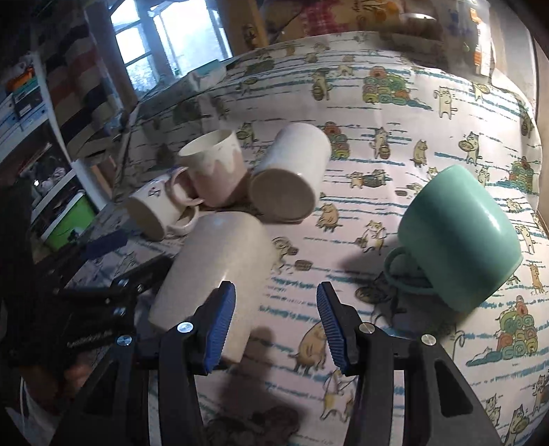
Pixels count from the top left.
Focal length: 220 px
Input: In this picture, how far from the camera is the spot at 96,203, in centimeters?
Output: Approx. 107.0 cm
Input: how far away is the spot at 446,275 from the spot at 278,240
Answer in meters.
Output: Approx. 0.166 m
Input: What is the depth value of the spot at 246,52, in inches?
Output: Approx. 15.3 in
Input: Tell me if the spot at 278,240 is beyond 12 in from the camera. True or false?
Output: False
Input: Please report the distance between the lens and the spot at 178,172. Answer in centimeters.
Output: Approx. 24.7 cm
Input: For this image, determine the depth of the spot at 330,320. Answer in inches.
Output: Approx. 3.4 in
